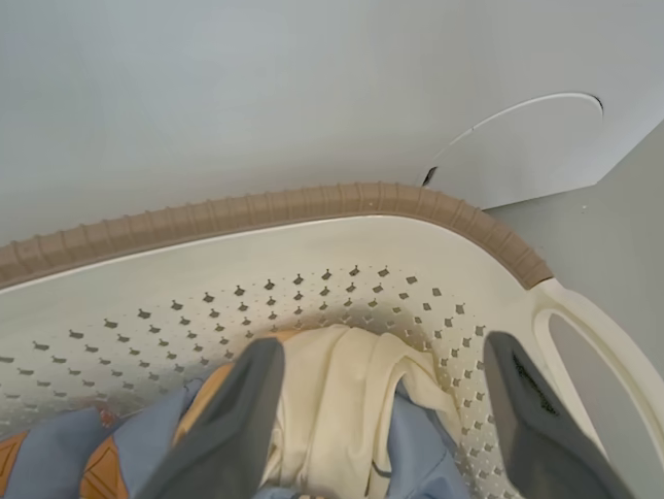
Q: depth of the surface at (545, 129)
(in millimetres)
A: roughly 242 millimetres
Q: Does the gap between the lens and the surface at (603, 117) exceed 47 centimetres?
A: no
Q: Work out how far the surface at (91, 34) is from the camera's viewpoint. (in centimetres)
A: roughly 12.6 centimetres
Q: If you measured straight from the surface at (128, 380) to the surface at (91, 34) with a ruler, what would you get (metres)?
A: roughly 0.145 metres
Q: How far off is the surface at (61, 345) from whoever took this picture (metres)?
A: roughly 0.192 metres
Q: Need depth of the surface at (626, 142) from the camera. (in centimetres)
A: roughly 29.1 centimetres
